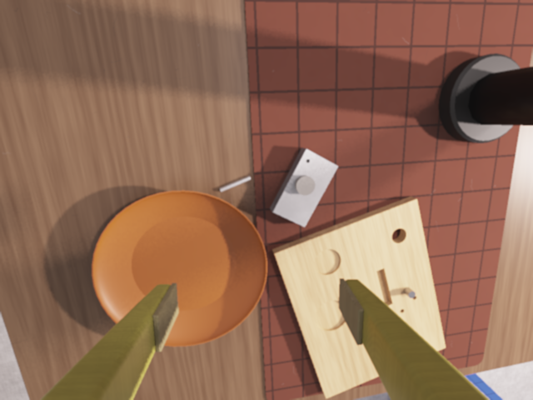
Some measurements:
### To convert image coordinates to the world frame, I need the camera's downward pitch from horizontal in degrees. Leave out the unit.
73

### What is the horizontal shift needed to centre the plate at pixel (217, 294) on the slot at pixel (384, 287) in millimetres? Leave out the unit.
232

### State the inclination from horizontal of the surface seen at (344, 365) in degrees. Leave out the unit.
0

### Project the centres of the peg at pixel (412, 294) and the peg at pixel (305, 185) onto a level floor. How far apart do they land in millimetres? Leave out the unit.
190

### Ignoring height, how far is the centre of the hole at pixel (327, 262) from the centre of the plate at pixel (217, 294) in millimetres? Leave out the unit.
155

